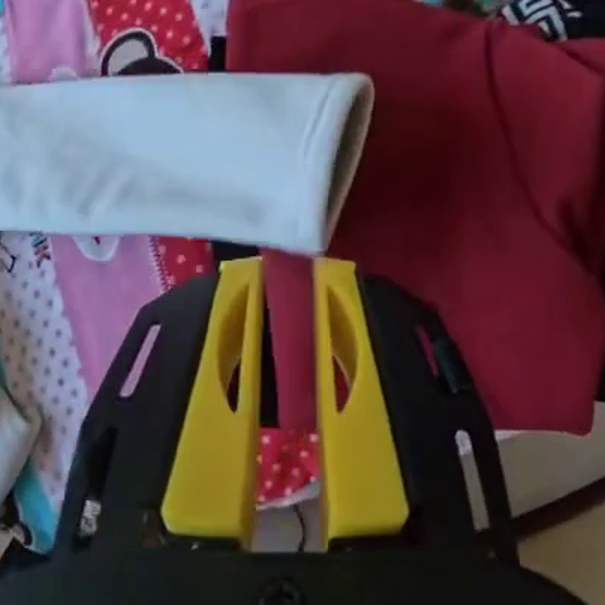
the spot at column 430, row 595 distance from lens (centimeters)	5
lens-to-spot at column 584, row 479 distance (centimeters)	101
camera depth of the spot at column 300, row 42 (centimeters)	25
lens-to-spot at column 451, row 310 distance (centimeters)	26
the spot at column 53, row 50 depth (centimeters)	33
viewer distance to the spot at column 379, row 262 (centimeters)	26
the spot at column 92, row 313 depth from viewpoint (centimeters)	36
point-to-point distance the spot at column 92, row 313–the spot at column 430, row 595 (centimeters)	38
